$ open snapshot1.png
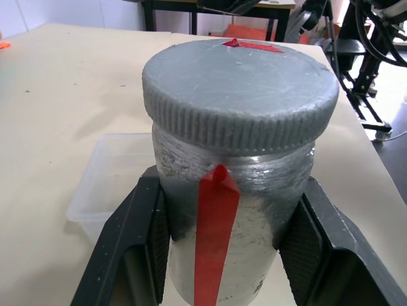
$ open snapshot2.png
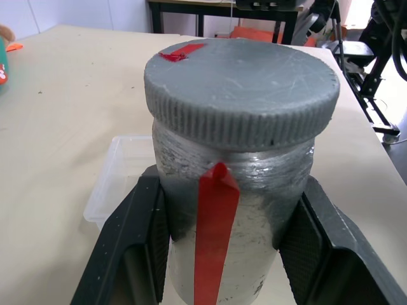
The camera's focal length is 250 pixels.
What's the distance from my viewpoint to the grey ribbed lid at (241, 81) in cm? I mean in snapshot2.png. 5.9 cm
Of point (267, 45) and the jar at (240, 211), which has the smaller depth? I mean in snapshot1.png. The jar at (240, 211)
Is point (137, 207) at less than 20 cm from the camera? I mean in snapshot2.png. Yes
